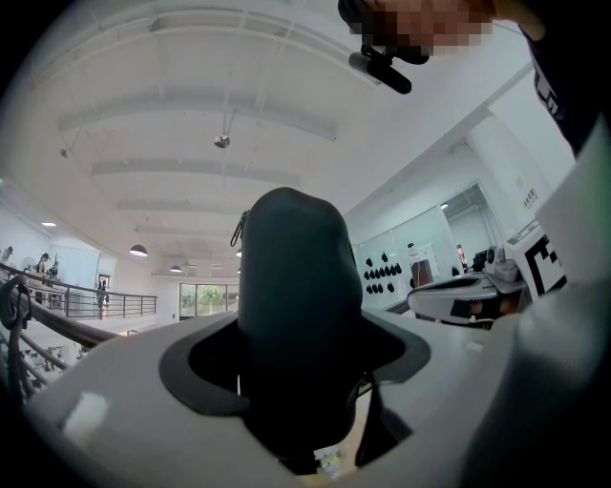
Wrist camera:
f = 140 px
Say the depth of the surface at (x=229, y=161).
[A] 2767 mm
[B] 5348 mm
[A]
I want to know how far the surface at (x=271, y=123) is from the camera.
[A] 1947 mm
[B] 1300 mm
[A]
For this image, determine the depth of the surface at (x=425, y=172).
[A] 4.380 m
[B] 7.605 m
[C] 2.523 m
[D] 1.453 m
[C]
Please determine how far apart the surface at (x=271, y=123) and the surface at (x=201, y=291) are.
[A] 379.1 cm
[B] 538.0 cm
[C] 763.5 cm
[C]
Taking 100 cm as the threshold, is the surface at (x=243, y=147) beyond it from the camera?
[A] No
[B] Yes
[B]
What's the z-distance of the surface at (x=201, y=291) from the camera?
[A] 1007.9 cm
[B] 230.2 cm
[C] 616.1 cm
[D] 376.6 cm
[C]
